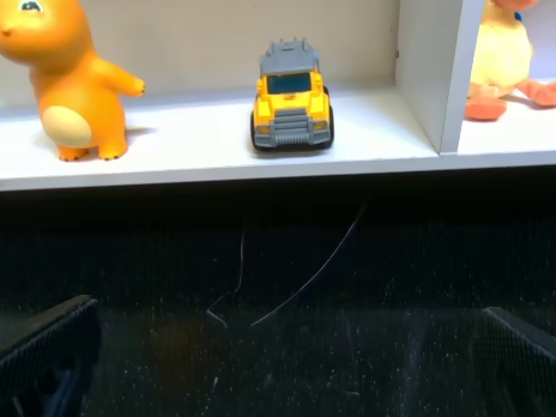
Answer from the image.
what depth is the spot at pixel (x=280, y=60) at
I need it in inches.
11.3
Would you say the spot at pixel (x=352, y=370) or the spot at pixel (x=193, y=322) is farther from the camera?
spot at pixel (x=193, y=322)
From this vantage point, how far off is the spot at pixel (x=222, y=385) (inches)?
9.7
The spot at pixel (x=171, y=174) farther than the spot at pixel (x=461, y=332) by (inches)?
1.6
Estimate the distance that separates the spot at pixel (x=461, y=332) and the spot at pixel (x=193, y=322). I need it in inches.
7.5
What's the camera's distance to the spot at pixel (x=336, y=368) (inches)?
9.9
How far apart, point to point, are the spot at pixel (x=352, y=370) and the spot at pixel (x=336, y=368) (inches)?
0.4
